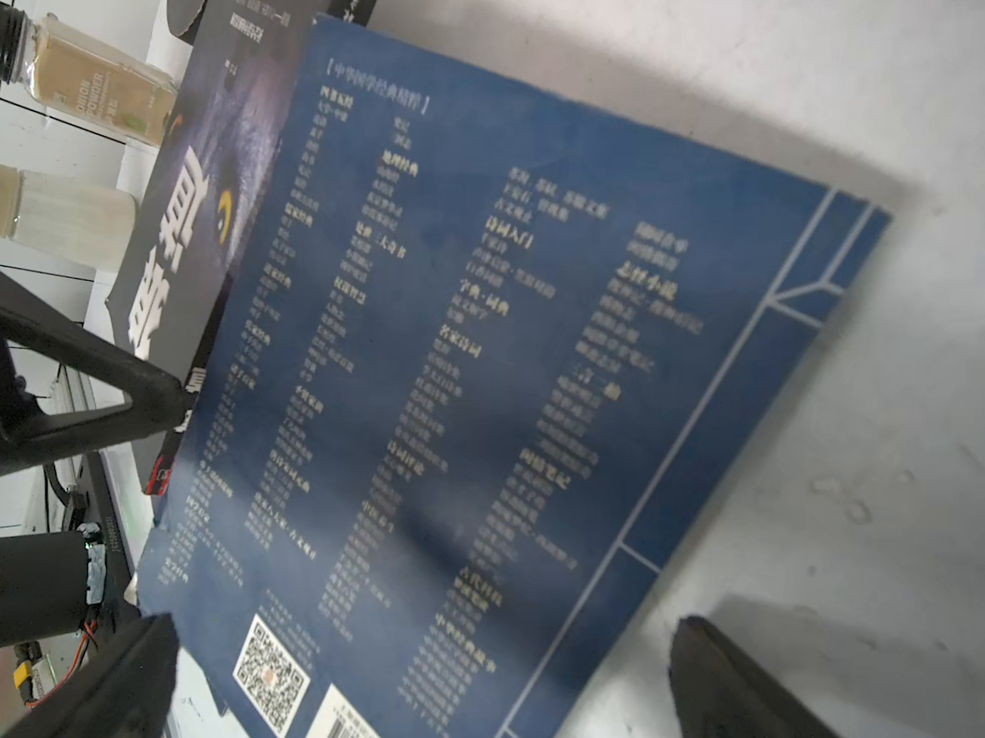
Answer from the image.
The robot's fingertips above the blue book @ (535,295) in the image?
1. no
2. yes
1
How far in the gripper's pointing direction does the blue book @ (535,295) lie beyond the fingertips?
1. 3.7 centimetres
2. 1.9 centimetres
1
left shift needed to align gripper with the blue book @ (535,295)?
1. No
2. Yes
1
